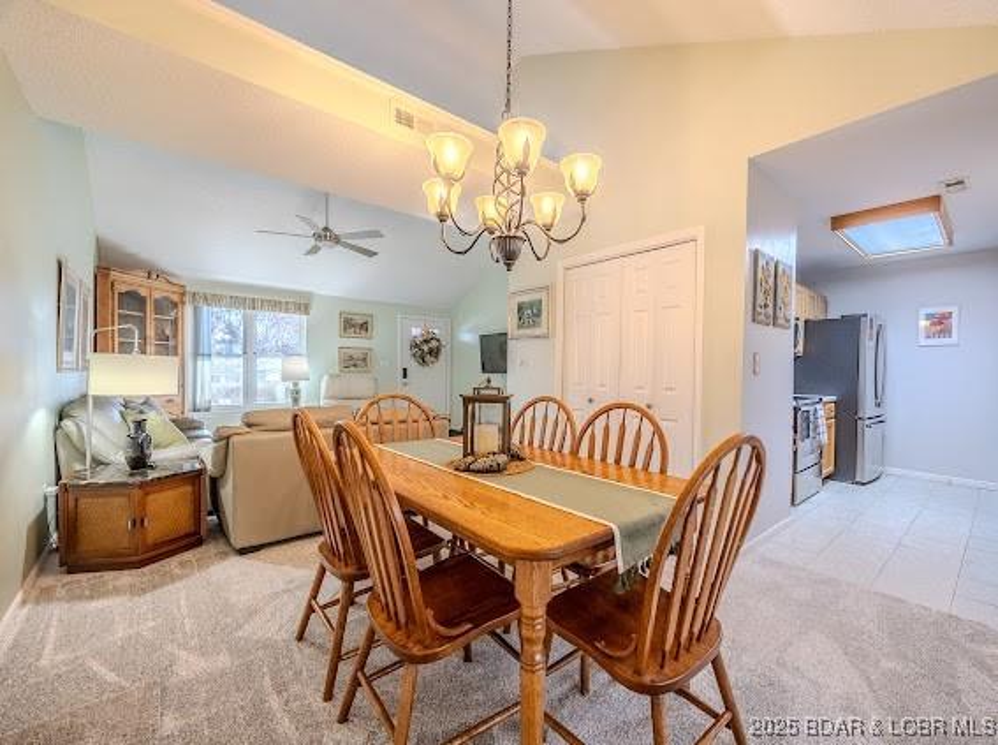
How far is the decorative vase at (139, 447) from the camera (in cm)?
261.7
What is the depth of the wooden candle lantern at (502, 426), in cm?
177.8
